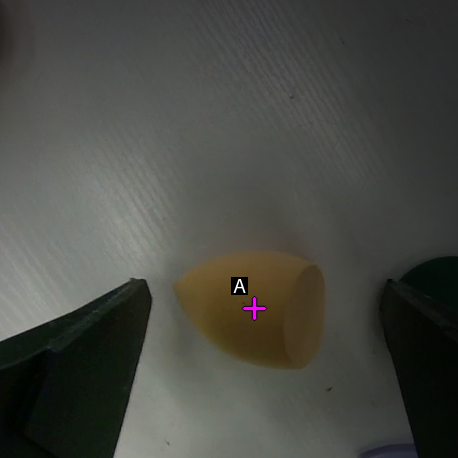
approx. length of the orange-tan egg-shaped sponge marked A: 5 centimeters.
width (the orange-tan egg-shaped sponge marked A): 4 centimeters.
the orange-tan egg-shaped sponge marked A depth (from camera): 13 centimeters.
